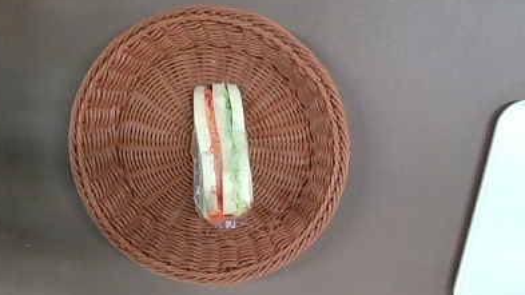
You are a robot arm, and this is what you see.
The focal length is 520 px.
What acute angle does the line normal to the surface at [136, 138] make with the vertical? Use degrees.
Approx. 2 degrees
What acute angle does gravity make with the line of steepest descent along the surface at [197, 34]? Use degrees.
Approx. 30 degrees
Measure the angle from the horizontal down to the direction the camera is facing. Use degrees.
Approx. 81 degrees
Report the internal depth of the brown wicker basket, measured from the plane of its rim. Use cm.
Approx. 4.5 cm
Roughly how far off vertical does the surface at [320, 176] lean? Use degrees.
Approx. 28 degrees
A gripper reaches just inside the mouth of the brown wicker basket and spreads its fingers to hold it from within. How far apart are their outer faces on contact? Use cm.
Approx. 27.4 cm
